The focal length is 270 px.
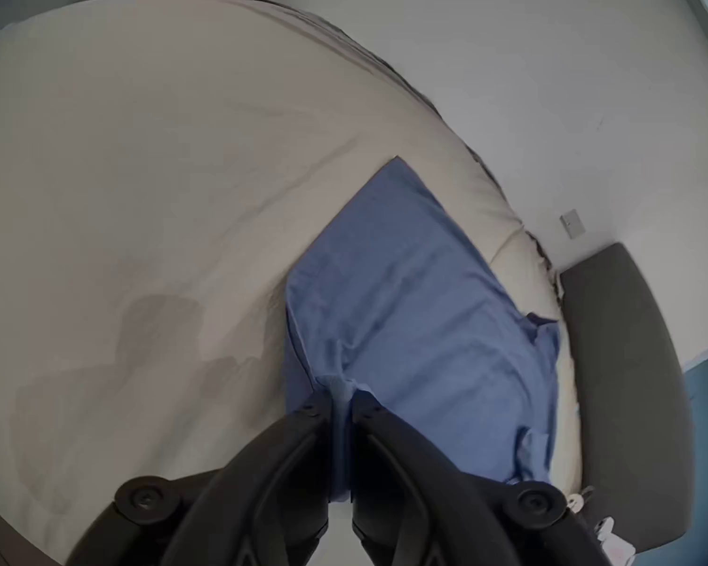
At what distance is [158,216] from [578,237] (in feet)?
5.67

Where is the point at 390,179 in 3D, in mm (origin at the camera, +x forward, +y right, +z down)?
(387, 57, -157)

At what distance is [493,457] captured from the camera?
0.28 metres

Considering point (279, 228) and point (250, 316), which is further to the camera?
point (279, 228)

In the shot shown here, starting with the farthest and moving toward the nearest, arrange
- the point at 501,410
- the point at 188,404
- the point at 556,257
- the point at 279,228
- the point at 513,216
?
the point at 556,257, the point at 513,216, the point at 501,410, the point at 279,228, the point at 188,404

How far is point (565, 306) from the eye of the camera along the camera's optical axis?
44.85 inches

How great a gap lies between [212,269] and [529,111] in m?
1.36

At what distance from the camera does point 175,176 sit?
0.579ft

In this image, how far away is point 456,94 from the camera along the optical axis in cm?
94.5

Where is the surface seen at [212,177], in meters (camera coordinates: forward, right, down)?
(0.200, -0.122, -0.092)

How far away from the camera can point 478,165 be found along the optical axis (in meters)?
1.07

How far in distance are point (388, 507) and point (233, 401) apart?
0.395 feet

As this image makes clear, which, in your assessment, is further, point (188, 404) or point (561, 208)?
point (561, 208)

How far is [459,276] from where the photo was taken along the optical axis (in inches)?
15.11

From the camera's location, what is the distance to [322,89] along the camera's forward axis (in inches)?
16.12

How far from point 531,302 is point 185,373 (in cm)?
83.4

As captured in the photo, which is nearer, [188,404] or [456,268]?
[188,404]

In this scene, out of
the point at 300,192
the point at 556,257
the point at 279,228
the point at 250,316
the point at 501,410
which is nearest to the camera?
the point at 250,316

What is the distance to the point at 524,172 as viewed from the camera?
41.97 inches

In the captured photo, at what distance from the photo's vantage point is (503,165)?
3.577ft

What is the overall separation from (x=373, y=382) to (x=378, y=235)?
0.547ft

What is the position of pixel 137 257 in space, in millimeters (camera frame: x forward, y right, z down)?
(139, -144, -16)

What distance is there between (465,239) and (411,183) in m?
0.14
